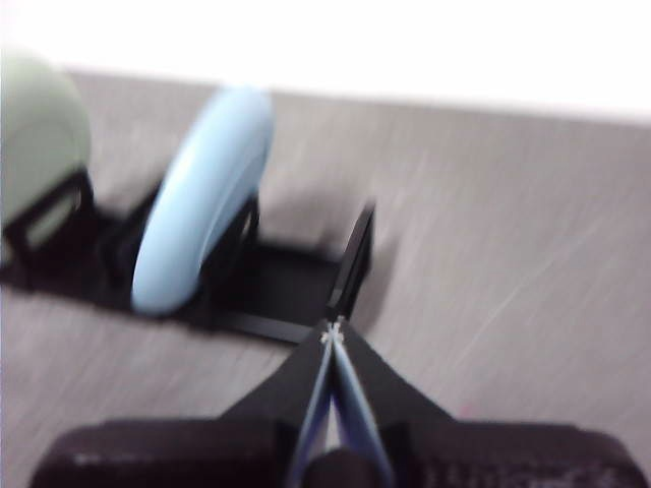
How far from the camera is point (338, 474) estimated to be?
79 mm

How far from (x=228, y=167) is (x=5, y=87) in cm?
20.4

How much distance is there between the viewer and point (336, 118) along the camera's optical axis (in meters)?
0.699

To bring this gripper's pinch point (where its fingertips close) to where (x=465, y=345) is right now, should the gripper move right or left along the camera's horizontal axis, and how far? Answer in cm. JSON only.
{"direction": "right", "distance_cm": 11.1}

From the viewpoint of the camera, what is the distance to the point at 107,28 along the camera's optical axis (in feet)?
2.688

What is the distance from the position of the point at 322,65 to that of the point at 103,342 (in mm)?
560

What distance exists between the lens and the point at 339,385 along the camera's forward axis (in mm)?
111

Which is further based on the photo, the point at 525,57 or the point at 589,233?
the point at 525,57

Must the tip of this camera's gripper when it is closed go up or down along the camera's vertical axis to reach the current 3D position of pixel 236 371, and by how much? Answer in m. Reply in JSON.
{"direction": "down", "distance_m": 0.079}

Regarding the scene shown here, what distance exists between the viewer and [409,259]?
1.529ft

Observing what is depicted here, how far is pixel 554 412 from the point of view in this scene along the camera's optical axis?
1.113ft

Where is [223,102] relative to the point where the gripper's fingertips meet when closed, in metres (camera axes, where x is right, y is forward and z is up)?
(-0.071, 0.163, 0.117)

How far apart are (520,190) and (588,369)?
24.8cm

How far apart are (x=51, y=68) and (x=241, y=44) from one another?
1.398ft

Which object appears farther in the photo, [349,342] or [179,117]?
[179,117]

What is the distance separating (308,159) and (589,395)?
42.0 centimetres

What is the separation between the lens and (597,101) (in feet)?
2.284

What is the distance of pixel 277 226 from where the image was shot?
0.514 metres

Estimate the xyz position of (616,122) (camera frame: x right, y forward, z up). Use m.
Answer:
(0.411, 0.668, 0.175)

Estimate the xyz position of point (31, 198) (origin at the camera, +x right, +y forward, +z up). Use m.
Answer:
(-0.279, 0.425, 0.041)

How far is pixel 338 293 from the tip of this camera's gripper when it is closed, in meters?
0.195

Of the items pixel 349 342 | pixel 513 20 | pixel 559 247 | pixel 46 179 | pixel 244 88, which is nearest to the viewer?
pixel 349 342

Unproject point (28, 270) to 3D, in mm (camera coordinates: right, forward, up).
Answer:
(-281, 425, -26)

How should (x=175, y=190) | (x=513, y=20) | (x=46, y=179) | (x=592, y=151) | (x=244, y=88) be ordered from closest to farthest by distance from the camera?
(x=175, y=190) < (x=244, y=88) < (x=46, y=179) < (x=592, y=151) < (x=513, y=20)

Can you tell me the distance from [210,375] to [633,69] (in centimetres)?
70.0

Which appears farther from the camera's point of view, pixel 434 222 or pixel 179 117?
pixel 179 117

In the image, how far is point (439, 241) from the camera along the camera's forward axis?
1.596 feet
